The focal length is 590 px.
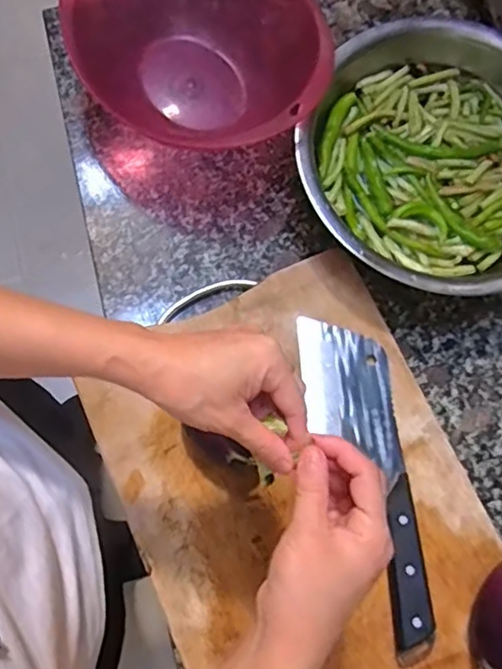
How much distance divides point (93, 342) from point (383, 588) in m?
0.354

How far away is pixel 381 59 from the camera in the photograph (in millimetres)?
620

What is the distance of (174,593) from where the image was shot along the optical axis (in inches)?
20.35

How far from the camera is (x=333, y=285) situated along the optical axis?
0.596 m

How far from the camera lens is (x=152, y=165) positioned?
615 millimetres

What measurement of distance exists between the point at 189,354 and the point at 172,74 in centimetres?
41.9

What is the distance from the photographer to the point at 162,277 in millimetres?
595

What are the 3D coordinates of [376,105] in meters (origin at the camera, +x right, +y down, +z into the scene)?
(0.124, -0.234, 0.611)

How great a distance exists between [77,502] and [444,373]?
0.369m

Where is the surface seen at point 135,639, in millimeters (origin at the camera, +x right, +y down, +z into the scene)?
(-235, 596, 1180)

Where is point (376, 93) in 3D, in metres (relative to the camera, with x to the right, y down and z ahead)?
(0.124, -0.247, 0.614)

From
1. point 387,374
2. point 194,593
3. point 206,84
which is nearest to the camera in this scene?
point 194,593

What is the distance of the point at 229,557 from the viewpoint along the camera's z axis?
1.750 ft

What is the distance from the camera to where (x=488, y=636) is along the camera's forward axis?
1.679ft

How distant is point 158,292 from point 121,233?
0.075m

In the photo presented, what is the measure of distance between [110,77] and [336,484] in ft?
1.631

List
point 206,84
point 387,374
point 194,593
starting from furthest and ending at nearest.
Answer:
1. point 206,84
2. point 387,374
3. point 194,593

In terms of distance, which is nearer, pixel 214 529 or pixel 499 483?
pixel 214 529

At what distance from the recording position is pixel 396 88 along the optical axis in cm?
61.8

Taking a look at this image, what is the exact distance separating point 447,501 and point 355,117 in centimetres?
37.4

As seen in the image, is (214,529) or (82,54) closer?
(214,529)

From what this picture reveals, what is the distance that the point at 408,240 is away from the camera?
1.934 ft

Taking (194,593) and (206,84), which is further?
(206,84)
